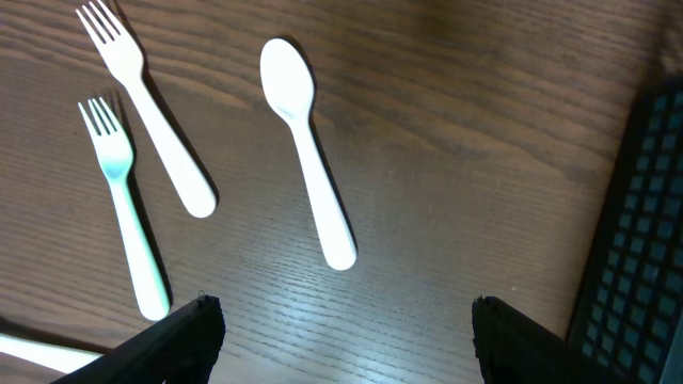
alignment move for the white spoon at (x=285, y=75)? left by 3.8 cm / up by 4.1 cm
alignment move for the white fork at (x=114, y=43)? left by 15.8 cm / up by 6.1 cm
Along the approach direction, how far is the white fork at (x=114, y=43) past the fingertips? 18.8 cm
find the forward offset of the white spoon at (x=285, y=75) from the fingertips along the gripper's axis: 17.0 cm
